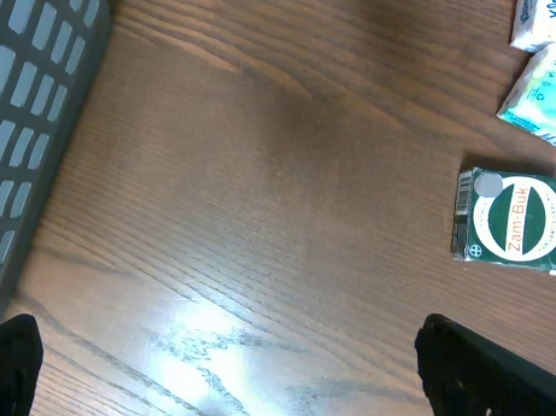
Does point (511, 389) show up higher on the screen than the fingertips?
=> No.
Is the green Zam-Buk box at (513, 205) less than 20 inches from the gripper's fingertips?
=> Yes.
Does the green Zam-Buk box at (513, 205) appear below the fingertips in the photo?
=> No.
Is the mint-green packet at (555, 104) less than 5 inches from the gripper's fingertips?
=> No.
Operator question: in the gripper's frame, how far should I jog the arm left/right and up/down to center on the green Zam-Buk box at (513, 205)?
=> 7.5 inches to the right; 1.7 inches down.
